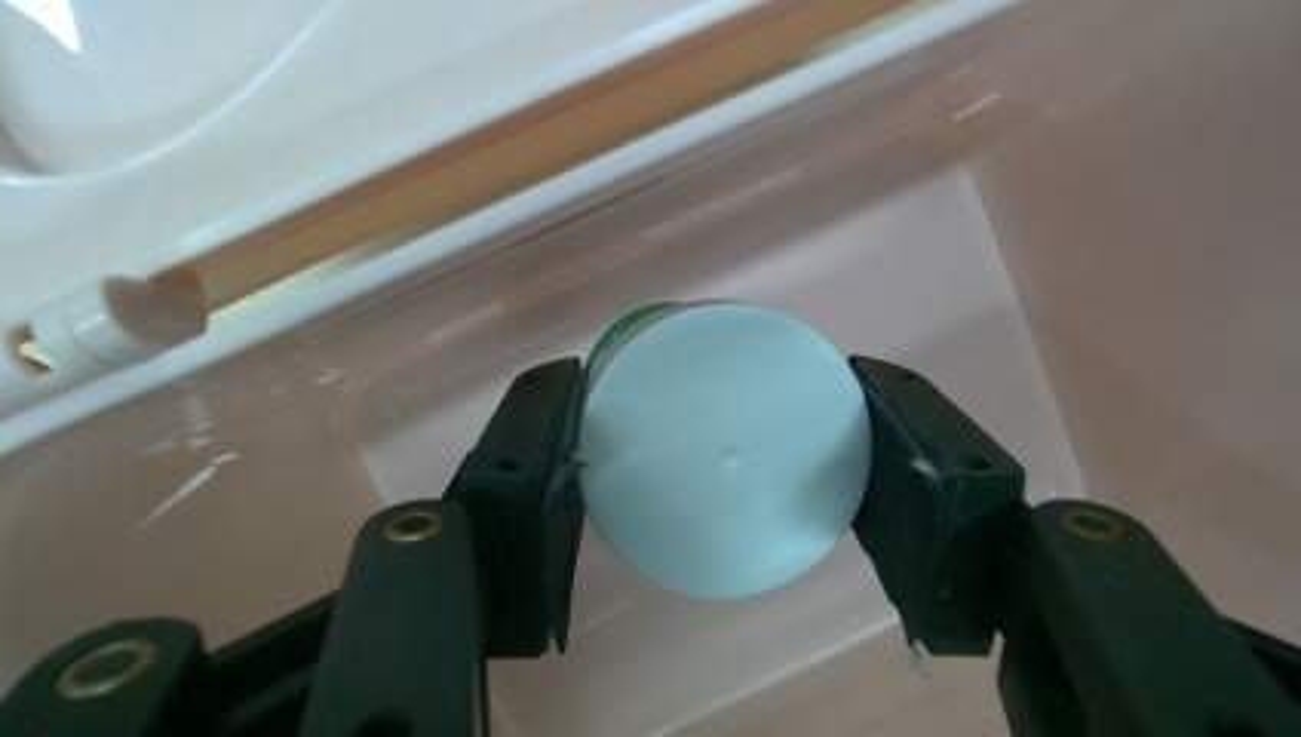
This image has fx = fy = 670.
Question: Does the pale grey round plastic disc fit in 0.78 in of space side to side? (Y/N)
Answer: N

